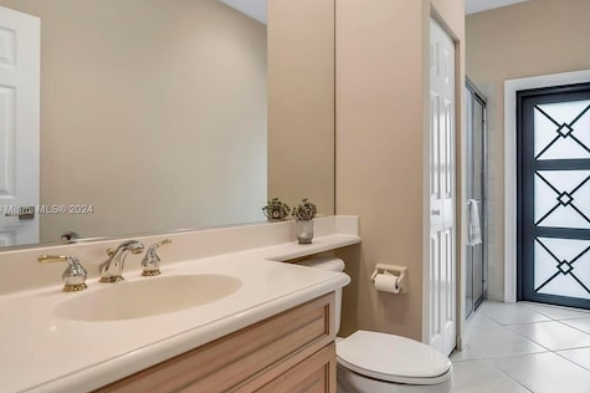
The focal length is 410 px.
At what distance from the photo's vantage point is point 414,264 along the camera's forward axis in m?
1.90

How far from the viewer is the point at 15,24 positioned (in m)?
1.09

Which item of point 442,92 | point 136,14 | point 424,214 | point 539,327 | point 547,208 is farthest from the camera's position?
point 547,208

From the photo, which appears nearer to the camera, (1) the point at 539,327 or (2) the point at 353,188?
(2) the point at 353,188

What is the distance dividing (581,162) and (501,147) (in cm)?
67

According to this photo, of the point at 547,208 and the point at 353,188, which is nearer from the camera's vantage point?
the point at 353,188

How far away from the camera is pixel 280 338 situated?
958 mm

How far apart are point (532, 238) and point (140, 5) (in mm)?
3631

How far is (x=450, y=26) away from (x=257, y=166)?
4.80ft

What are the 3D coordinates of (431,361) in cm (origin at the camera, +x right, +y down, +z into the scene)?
(51, 61, 144)

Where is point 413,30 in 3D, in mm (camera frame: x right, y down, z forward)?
(562, -784, 1902)

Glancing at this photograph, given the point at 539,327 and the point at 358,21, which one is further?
the point at 539,327

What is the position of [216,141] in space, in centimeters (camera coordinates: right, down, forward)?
(-30, -21, 161)

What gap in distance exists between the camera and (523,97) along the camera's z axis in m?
3.59

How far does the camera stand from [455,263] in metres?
2.48

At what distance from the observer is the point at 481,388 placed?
2.04 m

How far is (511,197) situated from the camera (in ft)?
11.7

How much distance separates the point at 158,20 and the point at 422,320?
166 centimetres

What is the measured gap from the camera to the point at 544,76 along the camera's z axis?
3385 mm

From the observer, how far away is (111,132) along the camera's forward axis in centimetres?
127

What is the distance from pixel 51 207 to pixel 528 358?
2625 millimetres

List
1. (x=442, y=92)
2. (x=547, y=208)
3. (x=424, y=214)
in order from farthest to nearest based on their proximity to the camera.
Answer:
1. (x=547, y=208)
2. (x=442, y=92)
3. (x=424, y=214)

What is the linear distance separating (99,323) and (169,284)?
0.43 meters
